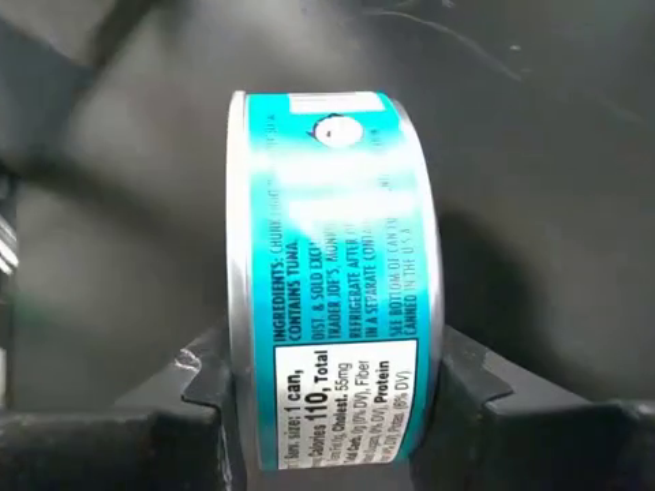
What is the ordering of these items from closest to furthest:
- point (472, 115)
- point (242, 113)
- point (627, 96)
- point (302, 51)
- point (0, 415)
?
point (0, 415), point (242, 113), point (627, 96), point (472, 115), point (302, 51)

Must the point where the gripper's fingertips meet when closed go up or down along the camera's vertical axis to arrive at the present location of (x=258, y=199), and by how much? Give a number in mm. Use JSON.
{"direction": "up", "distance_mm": 25}

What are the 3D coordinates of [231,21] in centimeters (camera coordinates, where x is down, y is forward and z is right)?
(-12.9, 24.9, -5.5)

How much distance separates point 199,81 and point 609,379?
232 millimetres

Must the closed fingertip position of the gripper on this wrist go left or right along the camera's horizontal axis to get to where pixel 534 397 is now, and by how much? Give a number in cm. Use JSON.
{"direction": "right", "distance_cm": 2.8}

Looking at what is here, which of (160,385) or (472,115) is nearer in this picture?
(160,385)

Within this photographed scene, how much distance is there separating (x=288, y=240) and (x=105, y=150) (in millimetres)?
273

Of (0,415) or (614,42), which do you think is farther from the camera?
(614,42)

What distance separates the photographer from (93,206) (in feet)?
0.90

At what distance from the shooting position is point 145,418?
0.03 m

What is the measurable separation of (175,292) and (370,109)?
149mm

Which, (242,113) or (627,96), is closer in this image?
(242,113)

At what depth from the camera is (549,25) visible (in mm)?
141

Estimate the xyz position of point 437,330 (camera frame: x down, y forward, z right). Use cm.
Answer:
(1.4, 7.3, 1.7)

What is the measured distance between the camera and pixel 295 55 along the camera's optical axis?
206 mm

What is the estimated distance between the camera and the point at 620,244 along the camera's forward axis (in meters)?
0.11

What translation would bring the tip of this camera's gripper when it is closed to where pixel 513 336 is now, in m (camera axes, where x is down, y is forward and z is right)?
(0.006, 0.011, 0.048)

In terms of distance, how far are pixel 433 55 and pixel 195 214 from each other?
0.12 meters

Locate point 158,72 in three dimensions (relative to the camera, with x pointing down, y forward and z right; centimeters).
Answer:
(-11.3, 28.0, -11.1)

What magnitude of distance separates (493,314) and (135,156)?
227 mm

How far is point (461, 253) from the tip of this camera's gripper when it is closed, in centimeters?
4.8

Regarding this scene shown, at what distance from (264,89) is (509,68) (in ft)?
0.37

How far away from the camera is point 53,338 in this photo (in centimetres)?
25.3

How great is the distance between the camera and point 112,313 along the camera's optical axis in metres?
0.23

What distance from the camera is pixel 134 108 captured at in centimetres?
28.5

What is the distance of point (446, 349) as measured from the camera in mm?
78

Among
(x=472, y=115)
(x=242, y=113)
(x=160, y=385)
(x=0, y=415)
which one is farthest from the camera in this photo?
(x=472, y=115)
